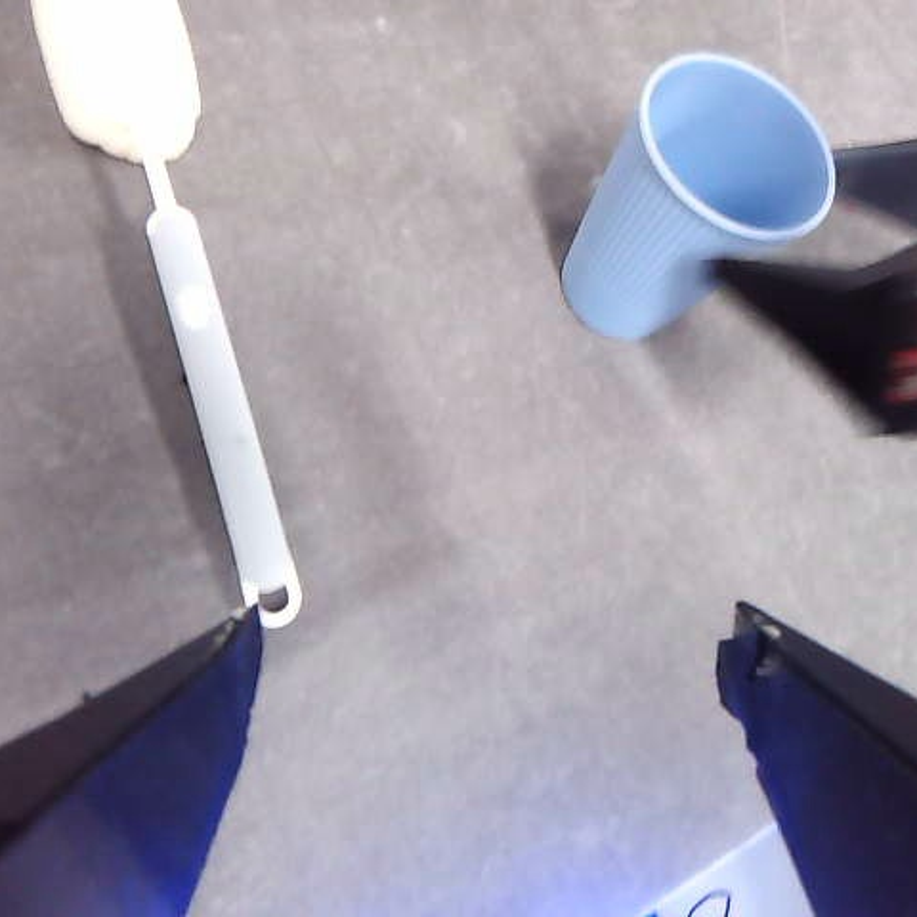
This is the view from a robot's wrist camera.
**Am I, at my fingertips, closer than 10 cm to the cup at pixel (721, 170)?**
no

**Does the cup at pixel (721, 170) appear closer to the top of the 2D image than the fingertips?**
yes

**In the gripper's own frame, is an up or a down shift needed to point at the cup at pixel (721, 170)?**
up

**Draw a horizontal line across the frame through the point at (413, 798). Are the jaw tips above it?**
yes

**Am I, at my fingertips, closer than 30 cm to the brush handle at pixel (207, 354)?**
yes

